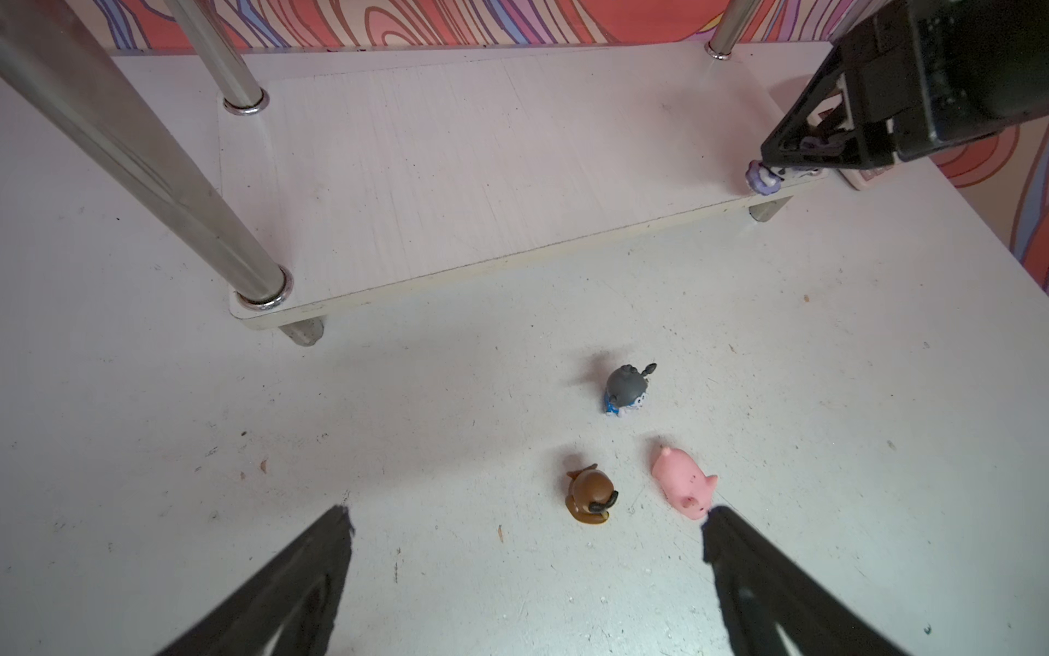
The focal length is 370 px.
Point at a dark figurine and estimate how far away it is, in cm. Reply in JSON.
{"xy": [628, 384], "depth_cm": 26.0}
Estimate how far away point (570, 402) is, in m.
0.291
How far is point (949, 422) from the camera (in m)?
0.333
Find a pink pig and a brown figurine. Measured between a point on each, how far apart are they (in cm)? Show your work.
Pink pig: at (683, 481), depth ≈ 25.5 cm
Brown figurine: at (591, 497), depth ≈ 22.8 cm
Difference across the image ≈ 6.8 cm
Depth difference = 25.5 - 22.8 = 2.7 cm
Straight-line distance = sqrt(difference across the image^2 + depth difference^2) = sqrt(6.8^2 + 2.7^2) = 7.3 cm
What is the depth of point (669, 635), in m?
0.239
